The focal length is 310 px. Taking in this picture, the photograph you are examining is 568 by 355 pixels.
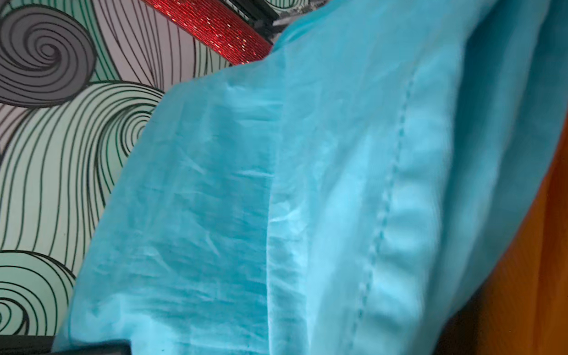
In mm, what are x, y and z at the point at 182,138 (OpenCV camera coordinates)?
(-62, -22, 209)

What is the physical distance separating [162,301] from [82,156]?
405 millimetres

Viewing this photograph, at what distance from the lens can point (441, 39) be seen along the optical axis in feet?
0.200

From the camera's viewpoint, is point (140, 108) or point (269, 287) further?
point (140, 108)

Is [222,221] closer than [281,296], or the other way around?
[281,296]

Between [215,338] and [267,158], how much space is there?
0.279 feet

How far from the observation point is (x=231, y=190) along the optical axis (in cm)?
17.2

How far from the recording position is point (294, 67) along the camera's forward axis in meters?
0.178

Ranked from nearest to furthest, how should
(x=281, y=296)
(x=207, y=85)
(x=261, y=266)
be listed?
(x=281, y=296)
(x=261, y=266)
(x=207, y=85)

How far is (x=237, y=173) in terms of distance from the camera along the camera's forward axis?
175mm

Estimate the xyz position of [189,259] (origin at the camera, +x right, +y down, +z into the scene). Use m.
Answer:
(-0.045, 0.038, 0.157)

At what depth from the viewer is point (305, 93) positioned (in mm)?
158

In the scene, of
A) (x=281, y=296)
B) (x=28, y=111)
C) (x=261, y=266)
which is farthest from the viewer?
(x=28, y=111)

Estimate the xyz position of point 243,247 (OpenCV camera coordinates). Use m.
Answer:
(-0.018, 0.032, 0.151)

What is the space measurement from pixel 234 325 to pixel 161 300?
4.1cm

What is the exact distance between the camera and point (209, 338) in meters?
0.134

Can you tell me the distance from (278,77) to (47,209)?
433mm

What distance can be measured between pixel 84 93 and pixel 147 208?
363mm

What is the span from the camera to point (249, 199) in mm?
164

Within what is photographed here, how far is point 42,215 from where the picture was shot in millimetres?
468

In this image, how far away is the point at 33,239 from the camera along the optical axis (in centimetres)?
46.7

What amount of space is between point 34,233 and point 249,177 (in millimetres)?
438

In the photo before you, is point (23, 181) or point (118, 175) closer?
point (23, 181)
